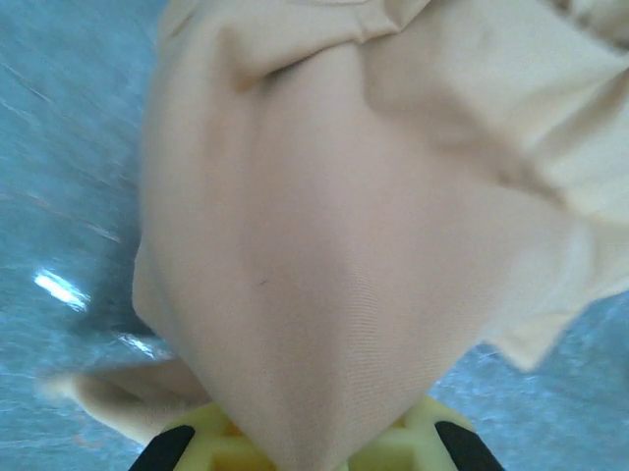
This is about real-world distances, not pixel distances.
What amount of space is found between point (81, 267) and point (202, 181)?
71mm

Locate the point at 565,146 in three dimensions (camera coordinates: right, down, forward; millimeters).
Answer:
(161, -57, 241)

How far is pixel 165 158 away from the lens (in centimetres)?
15.3

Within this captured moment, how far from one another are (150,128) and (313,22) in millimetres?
87

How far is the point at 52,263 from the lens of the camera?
0.542ft

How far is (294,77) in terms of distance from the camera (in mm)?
181

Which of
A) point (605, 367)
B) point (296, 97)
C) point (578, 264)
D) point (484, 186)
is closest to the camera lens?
point (296, 97)

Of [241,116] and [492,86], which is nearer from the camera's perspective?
[241,116]

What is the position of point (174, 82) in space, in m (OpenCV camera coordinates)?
(-0.055, -0.062, 0.155)

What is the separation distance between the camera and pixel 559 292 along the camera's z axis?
0.874 feet

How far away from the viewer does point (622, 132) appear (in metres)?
0.236

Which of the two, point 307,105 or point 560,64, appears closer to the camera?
point 307,105

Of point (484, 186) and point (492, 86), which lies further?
point (484, 186)

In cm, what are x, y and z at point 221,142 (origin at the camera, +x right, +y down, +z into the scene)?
(-3.7, -4.0, 16.4)

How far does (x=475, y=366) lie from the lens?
0.271 metres

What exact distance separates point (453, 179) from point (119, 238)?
0.610 feet

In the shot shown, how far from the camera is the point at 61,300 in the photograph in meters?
0.171

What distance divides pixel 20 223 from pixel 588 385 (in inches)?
16.32

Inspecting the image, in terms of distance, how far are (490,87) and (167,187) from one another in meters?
0.183

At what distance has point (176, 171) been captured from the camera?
0.151 meters

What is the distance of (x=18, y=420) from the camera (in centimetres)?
17.9

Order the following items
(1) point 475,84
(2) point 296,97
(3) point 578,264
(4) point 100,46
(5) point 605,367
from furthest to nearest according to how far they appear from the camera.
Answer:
(5) point 605,367
(3) point 578,264
(1) point 475,84
(2) point 296,97
(4) point 100,46

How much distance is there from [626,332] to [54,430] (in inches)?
16.28
